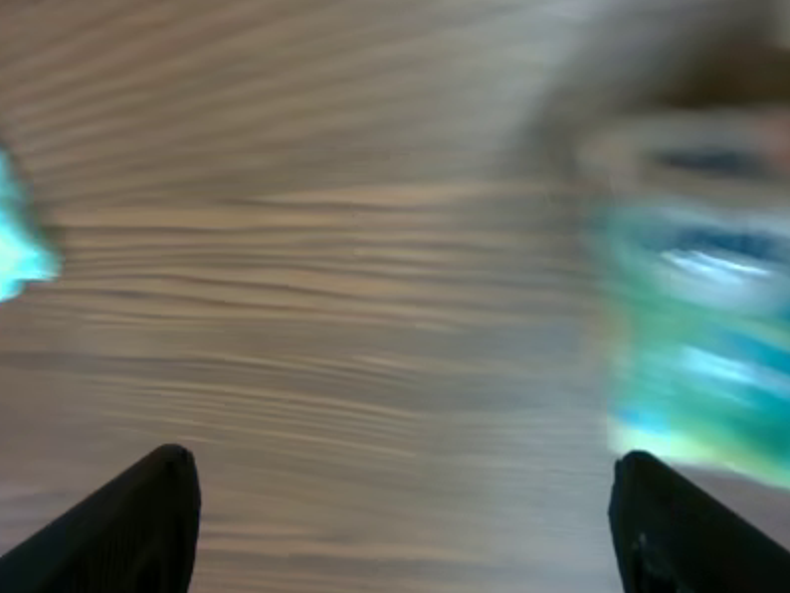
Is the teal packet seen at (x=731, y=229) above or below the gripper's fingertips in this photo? In the photo, the teal packet seen at (x=731, y=229) is above the gripper's fingertips.
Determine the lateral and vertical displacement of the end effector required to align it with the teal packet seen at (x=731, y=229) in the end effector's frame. You'd go 0.075 m right and 0.011 m up.
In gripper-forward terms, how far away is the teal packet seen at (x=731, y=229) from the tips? About 0.067 m, forward only.
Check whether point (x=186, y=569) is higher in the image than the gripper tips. No.
